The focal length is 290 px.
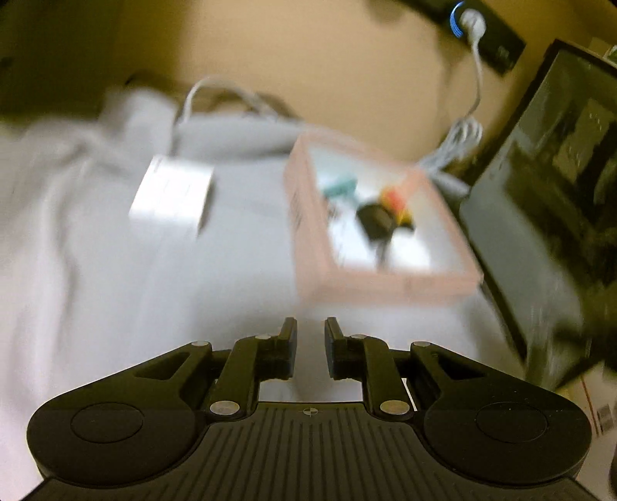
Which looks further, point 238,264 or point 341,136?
point 341,136

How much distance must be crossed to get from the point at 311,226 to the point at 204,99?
261 millimetres

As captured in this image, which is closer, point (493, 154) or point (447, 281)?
point (447, 281)

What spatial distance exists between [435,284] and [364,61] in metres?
0.31

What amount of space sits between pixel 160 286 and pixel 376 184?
0.32 metres

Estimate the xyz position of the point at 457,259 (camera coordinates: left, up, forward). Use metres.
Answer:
(-0.173, -0.012, 0.309)

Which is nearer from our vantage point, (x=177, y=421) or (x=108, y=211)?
(x=177, y=421)

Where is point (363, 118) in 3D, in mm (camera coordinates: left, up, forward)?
(-83, 204, 416)

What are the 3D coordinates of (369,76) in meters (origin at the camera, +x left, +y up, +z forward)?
(-0.086, 0.251, 0.362)

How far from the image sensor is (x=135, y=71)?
295 mm

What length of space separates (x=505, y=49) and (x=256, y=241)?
0.48 metres

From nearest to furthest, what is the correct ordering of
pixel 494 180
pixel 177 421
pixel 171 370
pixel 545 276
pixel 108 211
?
pixel 177 421 < pixel 171 370 < pixel 108 211 < pixel 545 276 < pixel 494 180

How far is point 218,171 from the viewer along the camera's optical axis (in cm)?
32.0

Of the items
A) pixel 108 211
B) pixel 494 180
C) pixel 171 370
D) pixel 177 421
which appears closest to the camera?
pixel 177 421

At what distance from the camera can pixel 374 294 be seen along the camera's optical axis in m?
0.27

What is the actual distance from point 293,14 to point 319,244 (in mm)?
302

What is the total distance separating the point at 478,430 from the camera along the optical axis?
46 mm

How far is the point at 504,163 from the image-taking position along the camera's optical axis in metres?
0.36

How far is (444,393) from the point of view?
61 mm

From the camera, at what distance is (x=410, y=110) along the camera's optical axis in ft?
1.34

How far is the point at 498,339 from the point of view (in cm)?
34.0

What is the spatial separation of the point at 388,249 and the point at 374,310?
0.07 meters

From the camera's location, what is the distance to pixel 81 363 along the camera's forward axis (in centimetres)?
14.7
